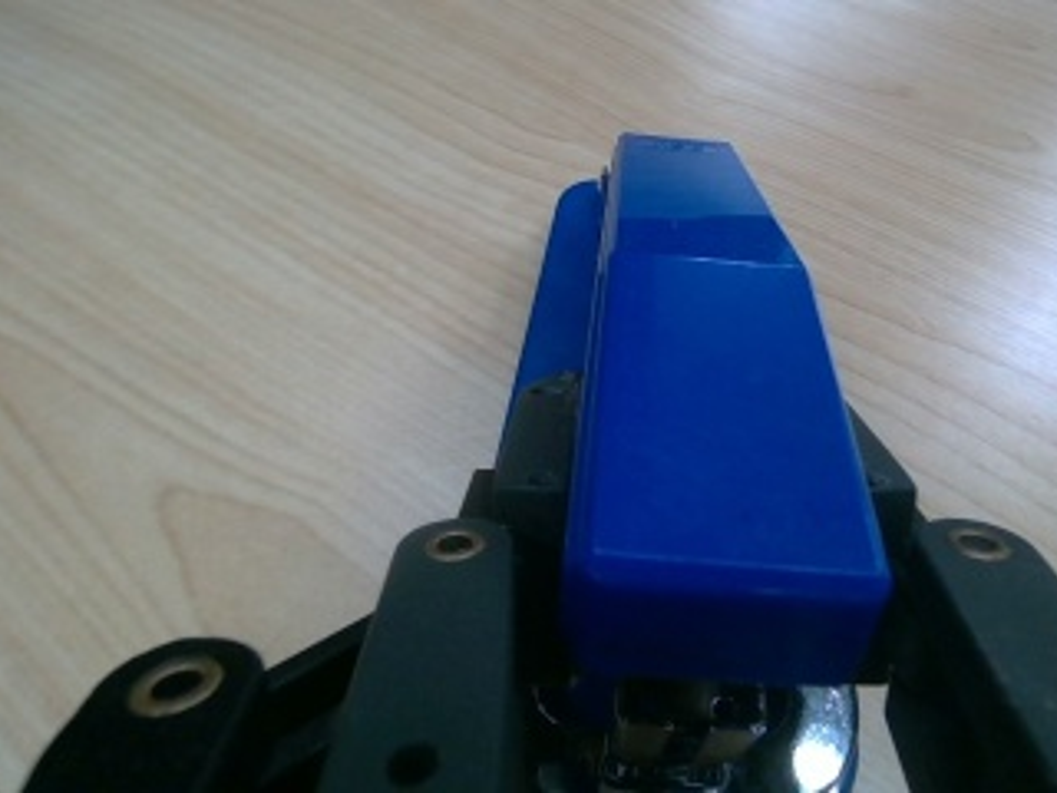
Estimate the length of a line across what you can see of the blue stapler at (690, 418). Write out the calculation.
Actual span ≈ 3.0 cm
Edges: (576, 443), (838, 386)
Span in the image = √((838 − 576)² + (443 − 386)²) = 268 px
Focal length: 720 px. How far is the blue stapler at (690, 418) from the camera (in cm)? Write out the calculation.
Distance = focal length × actual span ÷ span in the image = 720 × 3.0 ÷ 268 = 8.1 cm
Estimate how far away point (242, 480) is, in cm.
12.8
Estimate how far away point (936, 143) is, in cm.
21.1
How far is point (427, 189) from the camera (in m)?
0.179
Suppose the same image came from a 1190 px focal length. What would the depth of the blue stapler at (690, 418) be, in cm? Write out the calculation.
Distance = focal length × actual span ÷ span in the image = 1190 × 3.0 ÷ 268 = 13.3 cm
